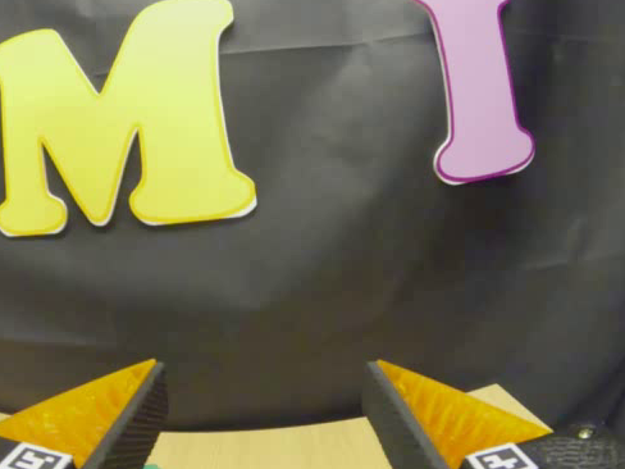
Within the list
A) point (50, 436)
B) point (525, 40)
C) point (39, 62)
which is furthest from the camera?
point (525, 40)

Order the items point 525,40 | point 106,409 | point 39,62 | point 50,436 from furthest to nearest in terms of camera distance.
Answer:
1. point 525,40
2. point 39,62
3. point 106,409
4. point 50,436

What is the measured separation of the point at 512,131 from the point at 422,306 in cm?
30.3

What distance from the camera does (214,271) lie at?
19.34 inches

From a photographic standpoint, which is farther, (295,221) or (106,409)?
(295,221)

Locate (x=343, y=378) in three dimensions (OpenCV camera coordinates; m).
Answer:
(0.049, 0.234, 0.557)

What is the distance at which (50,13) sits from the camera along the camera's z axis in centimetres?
44.4

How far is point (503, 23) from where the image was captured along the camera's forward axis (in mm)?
494

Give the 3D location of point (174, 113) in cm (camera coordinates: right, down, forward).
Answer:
(-17.0, -16.9, 47.1)

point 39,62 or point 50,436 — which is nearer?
point 50,436

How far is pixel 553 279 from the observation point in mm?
567

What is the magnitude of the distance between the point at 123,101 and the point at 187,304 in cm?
30.5

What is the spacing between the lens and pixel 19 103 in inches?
17.34

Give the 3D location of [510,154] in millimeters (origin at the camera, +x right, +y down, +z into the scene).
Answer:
(281, -118, 522)

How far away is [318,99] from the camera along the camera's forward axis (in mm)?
498

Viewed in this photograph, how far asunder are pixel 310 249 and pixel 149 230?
0.20 metres

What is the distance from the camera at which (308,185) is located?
0.50 m

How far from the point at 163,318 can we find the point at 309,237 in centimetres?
21.7

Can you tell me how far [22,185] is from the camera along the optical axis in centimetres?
44.6

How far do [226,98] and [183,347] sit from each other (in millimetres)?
368

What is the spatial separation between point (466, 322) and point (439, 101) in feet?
1.16

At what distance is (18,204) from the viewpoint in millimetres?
446
